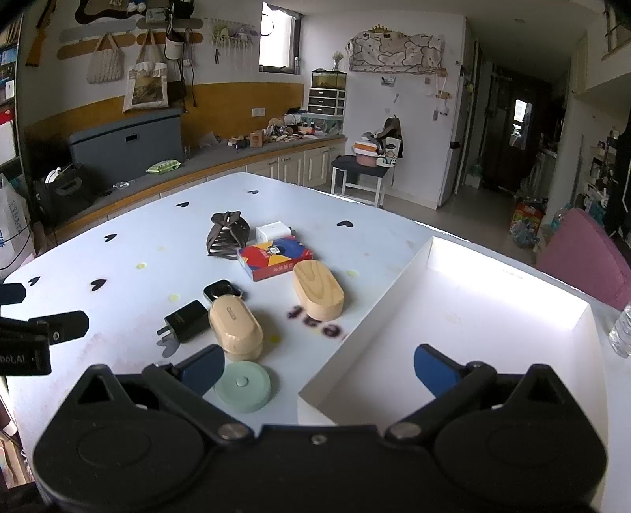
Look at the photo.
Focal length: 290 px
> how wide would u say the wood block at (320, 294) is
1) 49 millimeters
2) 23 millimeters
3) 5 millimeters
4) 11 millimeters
1
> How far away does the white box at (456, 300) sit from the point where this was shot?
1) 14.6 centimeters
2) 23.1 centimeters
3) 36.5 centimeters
3
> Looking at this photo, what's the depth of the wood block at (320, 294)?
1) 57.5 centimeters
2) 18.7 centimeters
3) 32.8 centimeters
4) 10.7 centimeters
3
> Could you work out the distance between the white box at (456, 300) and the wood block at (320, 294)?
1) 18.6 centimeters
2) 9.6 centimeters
1
